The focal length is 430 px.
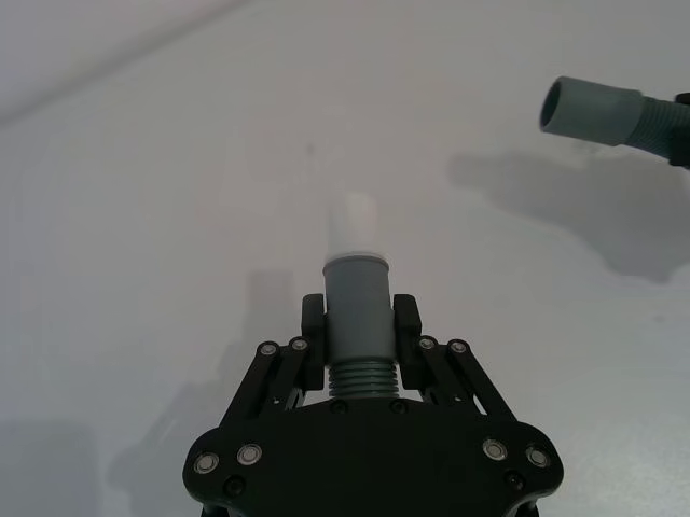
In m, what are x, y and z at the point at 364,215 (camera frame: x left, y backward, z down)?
(-0.009, -0.175, -0.018)

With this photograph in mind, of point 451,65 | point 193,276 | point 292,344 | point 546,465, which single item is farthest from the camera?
point 451,65

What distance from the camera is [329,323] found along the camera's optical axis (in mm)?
160

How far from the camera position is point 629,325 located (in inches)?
8.79

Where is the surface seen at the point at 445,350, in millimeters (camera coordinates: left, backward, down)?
(-36, -151, 32)

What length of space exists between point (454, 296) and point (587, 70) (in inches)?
8.86

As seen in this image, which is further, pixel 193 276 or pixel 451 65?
pixel 451 65

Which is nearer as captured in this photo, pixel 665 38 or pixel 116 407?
pixel 116 407

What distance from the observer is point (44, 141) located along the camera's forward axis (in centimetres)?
23.7

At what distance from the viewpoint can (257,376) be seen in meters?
0.138

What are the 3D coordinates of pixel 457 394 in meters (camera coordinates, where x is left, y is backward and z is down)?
(-0.035, -0.130, 0.041)

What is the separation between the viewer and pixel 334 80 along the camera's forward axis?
0.276m

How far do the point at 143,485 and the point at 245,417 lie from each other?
0.271 feet

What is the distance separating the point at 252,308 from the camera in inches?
7.97

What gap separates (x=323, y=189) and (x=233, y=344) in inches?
3.85

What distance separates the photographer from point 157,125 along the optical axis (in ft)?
0.810

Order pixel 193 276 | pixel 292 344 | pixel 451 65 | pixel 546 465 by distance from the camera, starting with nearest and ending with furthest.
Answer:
pixel 546 465 → pixel 292 344 → pixel 193 276 → pixel 451 65

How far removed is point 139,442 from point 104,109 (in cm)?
19.2

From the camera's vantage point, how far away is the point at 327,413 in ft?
0.367

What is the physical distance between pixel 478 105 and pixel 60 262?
10.31 inches

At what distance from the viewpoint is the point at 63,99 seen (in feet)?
0.829

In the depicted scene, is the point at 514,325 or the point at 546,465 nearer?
the point at 546,465

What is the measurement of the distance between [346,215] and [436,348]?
6.4 cm
